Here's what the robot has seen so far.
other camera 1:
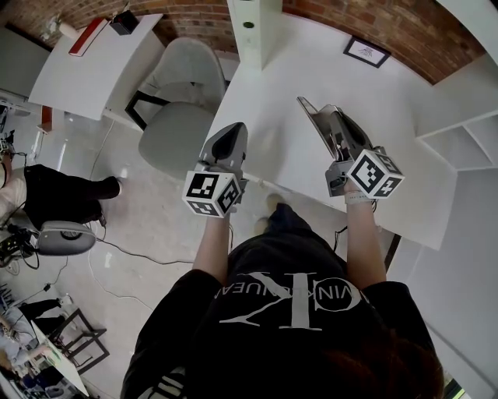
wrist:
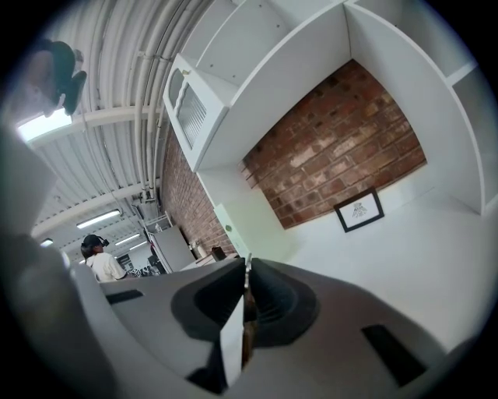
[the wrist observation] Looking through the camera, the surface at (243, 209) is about 0.432 m away.
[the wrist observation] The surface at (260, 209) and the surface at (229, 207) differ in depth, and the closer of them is the surface at (229, 207).
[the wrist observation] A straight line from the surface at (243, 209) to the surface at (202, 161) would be 0.246 m long.
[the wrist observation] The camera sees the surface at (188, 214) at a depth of 1.585 m.
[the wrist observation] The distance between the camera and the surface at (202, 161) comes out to 0.424 m.
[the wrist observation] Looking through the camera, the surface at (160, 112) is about 1.011 m away.
